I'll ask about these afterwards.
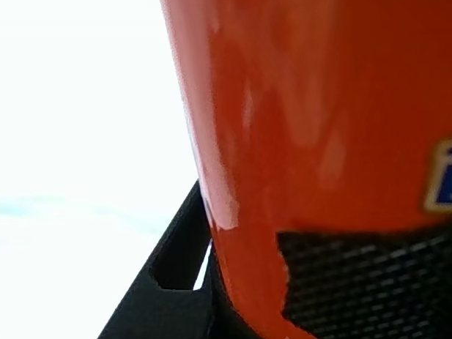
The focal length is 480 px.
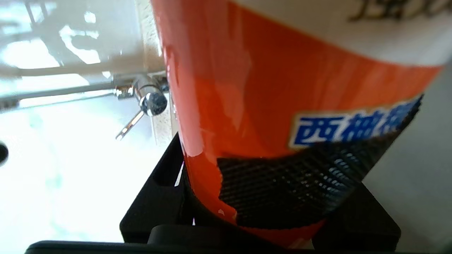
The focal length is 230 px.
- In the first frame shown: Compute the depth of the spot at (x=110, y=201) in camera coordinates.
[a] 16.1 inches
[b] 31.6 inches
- a
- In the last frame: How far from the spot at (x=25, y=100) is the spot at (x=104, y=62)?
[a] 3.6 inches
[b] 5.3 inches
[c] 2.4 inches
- b
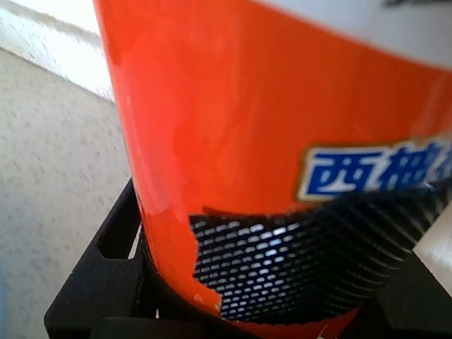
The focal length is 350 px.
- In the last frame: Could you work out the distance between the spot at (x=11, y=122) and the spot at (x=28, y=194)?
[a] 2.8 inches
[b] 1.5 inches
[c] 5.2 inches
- a
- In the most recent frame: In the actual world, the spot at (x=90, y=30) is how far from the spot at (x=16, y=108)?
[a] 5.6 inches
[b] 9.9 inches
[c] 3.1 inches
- c
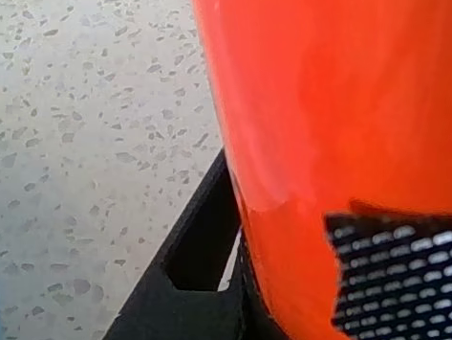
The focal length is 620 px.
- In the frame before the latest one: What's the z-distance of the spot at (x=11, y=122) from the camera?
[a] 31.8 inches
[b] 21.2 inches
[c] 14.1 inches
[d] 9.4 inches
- d
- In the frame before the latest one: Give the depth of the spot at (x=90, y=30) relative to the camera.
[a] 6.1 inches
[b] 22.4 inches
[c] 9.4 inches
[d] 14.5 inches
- c
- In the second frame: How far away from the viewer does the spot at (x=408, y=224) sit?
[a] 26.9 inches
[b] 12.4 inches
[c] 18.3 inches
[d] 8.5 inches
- b
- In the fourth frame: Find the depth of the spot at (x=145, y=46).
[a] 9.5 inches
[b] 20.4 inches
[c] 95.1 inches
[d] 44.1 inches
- a
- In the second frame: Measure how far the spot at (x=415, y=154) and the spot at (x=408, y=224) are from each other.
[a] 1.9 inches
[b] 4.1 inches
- b
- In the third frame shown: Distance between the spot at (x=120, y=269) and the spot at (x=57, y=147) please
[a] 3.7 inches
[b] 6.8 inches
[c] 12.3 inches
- b
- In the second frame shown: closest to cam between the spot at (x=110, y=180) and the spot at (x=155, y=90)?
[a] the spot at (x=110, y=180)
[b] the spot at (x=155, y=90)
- b
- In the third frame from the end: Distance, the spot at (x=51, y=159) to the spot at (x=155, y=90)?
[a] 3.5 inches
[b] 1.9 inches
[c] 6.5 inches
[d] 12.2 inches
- d
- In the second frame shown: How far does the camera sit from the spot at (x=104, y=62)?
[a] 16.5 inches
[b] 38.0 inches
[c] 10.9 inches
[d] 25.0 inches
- a
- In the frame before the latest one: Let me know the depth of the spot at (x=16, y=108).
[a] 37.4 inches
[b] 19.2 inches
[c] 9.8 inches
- c
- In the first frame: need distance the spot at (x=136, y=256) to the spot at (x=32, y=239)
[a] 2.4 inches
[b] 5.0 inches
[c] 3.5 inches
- c
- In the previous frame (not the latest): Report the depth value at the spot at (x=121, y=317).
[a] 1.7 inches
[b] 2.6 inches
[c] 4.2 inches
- b
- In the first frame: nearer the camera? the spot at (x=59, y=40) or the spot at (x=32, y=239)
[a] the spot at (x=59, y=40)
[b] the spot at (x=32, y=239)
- a
